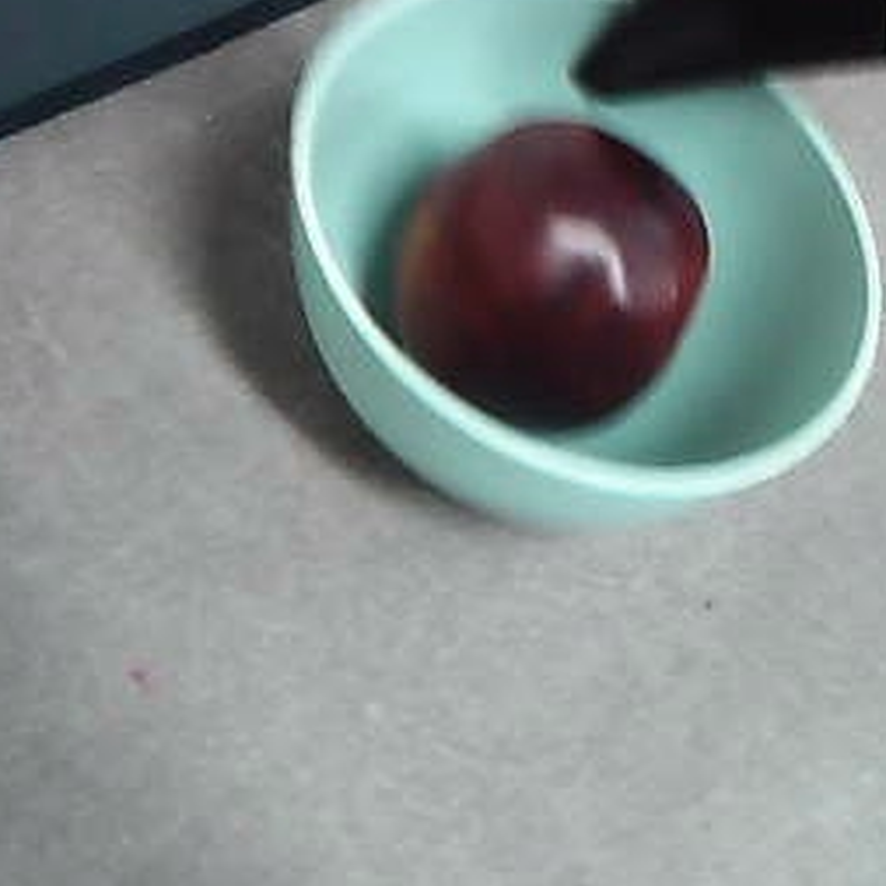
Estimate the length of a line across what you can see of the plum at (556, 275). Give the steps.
Real size ≈ 6.1 cm
Edge pixels: (413, 204), (682, 339)
Size in the image = √((682 − 413)² + (339 − 204)²) = 301 px
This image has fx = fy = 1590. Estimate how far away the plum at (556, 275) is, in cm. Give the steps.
Distance = focal length × real size / size in the image = 1590 × 6.1 / 301 = 32.2 cm
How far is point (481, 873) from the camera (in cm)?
30.7
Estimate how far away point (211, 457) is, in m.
0.322
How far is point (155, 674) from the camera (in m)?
0.300
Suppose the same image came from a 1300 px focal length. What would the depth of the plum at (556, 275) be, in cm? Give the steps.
Distance = focal length × real size / size in the image = 1300 × 6.1 / 301 = 26.3 cm
